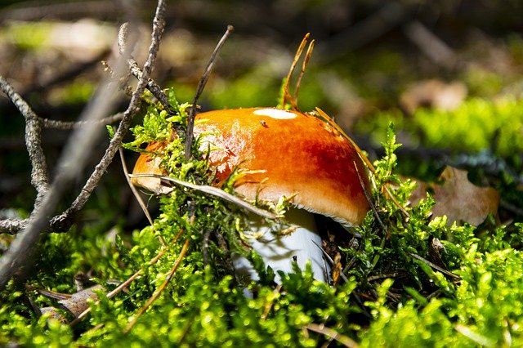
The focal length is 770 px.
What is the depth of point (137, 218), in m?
0.36
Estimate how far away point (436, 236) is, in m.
0.25
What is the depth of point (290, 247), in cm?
23.9
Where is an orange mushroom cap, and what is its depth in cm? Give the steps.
Location: (279, 160)
Edges: (151, 144), (367, 180)
Span in the image = √((367 - 151)² + (180 - 144)²) = 219 px
True span ≈ 6.4 cm
Distance from the camera = focal length · true span / span in the image = 770 · 6.4 / 219 = 22.5 cm
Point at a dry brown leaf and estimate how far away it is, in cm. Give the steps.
Location: (459, 198)
Edges: (417, 186), (497, 208)
Span in the image = √((497 - 417)² + (208 - 186)²) = 83 px
True span ≈ 3.2 cm
Distance from the camera = focal length · true span / span in the image = 770 · 3.2 / 83 = 29.7 cm
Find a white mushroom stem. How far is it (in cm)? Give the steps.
Location: (287, 248)
Edges: (234, 260), (320, 242)
Span in the image = √((320 - 234)² + (260 - 242)²) = 88 px
True span ≈ 2.7 cm
Distance from the camera = focal length · true span / span in the image = 770 · 2.7 / 88 = 23.6 cm
